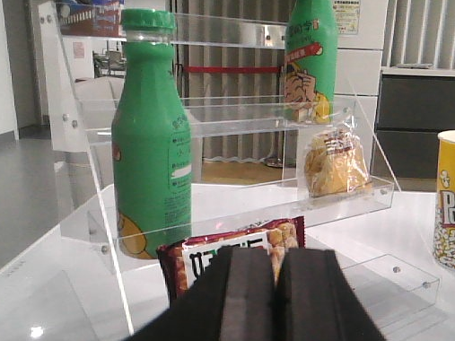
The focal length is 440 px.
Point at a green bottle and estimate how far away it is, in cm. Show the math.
Location: (150, 126)
Endpoints: (151, 10), (151, 257)
Apparent span = 257 − 10 = 247 px
Physical span ≈ 20.2 cm
Depth = focal length × physical span / apparent span = 440 × 20.2 / 247 = 36.0 cm
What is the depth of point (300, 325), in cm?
8.2
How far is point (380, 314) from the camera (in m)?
0.502
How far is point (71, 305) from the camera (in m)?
0.498
